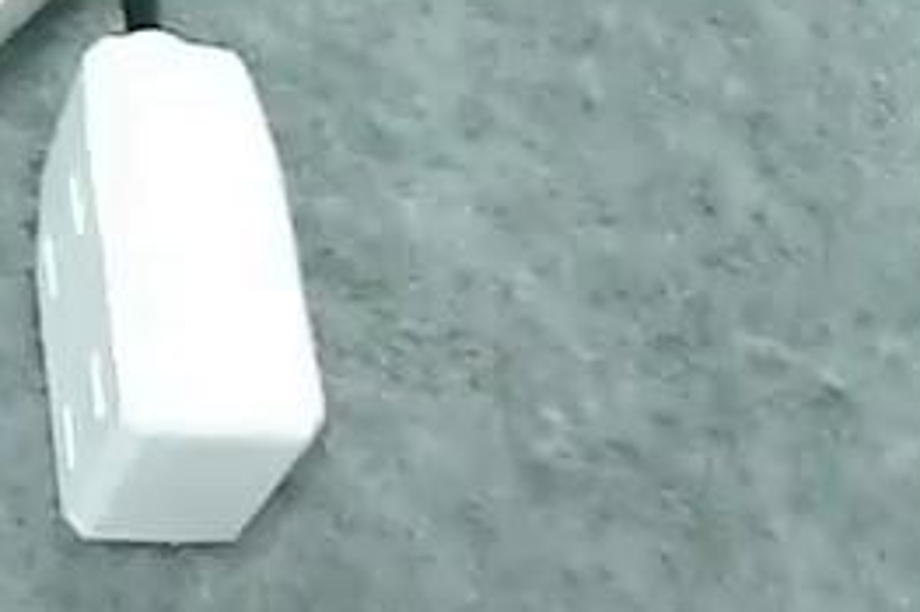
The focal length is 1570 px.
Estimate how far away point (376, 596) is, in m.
0.191
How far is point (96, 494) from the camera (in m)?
0.163
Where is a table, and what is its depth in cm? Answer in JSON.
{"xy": [652, 148], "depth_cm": 24.5}
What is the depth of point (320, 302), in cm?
20.3
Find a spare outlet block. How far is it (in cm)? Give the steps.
Pixel: (180, 302)
Endpoints: (142, 32), (203, 543)
Apparent size = sqrt((203 - 142)**2 + (543 - 32)**2) = 515 px
Actual size ~ 5.6 cm
Depth = focal length * actual size / apparent size = 1570 * 5.6 / 515 = 17.1 cm
